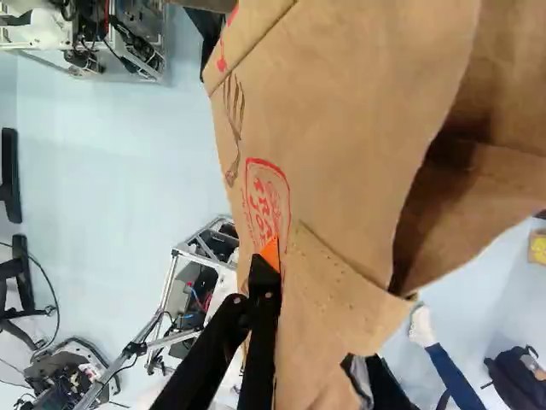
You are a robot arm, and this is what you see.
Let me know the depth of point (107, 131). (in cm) The depth is 115.6 cm.
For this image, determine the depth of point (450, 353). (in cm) Depth: 142.1 cm.
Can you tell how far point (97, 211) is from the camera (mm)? About 1262 mm.
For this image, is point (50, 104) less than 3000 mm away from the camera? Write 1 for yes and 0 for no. 1
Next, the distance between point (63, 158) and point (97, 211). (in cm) That's roughly 36.6 cm.
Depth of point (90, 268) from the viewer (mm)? 1347 mm from the camera.
